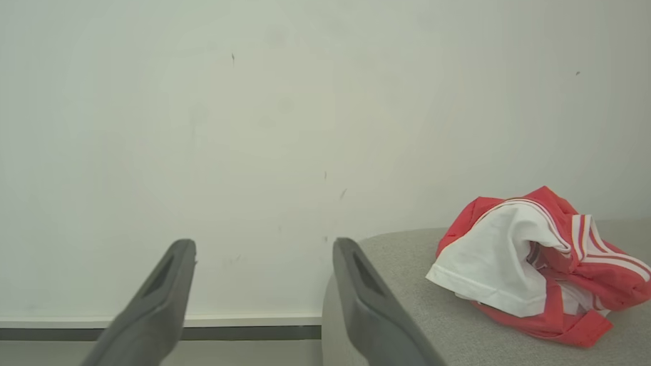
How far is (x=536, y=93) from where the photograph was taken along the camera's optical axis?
628mm

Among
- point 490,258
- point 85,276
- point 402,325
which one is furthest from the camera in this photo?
point 85,276

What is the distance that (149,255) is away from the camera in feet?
2.144

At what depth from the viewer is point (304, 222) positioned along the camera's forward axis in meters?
0.662

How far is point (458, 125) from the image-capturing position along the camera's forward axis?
0.635m

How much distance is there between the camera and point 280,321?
710 mm

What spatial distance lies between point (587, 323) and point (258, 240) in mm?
508

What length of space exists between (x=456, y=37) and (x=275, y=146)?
0.324m

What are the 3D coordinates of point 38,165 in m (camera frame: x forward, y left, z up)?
(0.589, 0.534, 0.039)

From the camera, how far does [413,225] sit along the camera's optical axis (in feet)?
2.233

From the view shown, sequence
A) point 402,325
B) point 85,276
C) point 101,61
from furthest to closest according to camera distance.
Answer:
1. point 85,276
2. point 101,61
3. point 402,325

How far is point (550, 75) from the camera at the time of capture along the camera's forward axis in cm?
62.2

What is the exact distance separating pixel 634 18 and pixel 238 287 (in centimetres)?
79.3

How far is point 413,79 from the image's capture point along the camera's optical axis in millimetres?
608

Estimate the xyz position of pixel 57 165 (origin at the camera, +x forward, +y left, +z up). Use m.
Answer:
(0.592, 0.495, 0.039)

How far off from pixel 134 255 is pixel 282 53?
0.477m

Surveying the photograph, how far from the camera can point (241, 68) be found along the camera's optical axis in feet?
1.907

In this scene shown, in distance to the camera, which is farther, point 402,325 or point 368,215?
point 368,215

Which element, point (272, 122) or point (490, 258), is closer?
point (490, 258)

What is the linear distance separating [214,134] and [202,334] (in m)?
0.445

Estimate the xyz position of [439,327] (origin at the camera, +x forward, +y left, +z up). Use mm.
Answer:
(332, -110, -138)

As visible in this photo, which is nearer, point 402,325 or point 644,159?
point 402,325

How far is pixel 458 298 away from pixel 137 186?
0.561 meters
